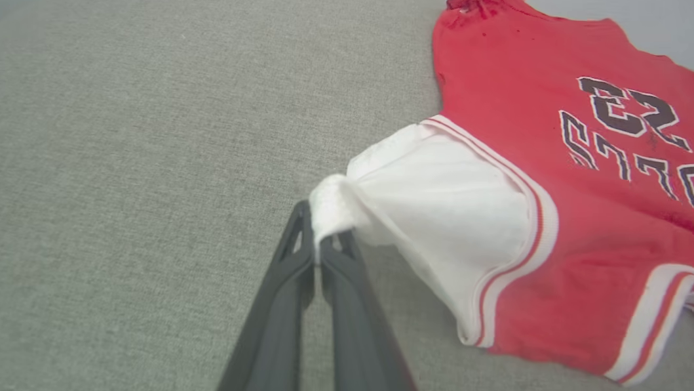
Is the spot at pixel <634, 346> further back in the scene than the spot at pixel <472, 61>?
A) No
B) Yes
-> A
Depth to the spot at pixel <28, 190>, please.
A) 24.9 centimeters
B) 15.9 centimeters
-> B
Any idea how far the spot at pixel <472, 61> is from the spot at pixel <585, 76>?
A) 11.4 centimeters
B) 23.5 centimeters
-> A
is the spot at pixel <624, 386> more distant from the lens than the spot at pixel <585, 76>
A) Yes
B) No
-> B
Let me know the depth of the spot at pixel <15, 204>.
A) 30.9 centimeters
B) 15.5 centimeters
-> B
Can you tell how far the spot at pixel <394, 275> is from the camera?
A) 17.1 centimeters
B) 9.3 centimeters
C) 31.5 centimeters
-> A
